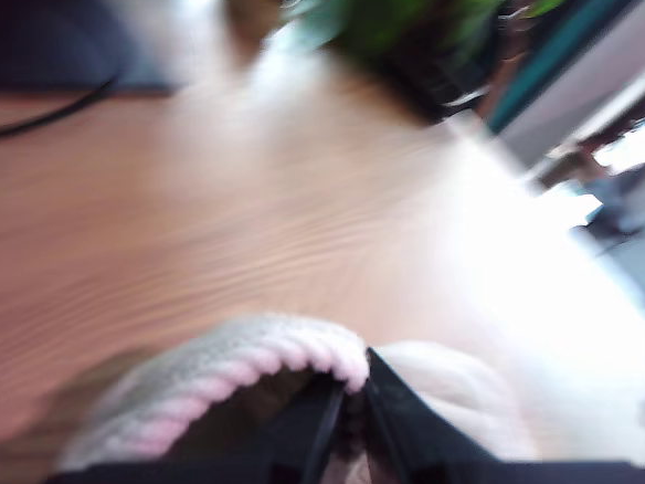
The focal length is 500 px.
Note to self: check how much farther the surface at [170, 290] is from the camera than the surface at [43, 315]. I need it in centimeters. A rough figure will do.
4cm
Can you tell how far the surface at [543, 165] is from the camera? I need it in centimeters. A rough figure will do.
199cm
Let me know the depth of the surface at [473, 261]. I need it in centimeters. A rough figure will do.
44cm
depth from camera for the surface at [84, 356]
I need it in centimeters. A rough figure will do.
20cm
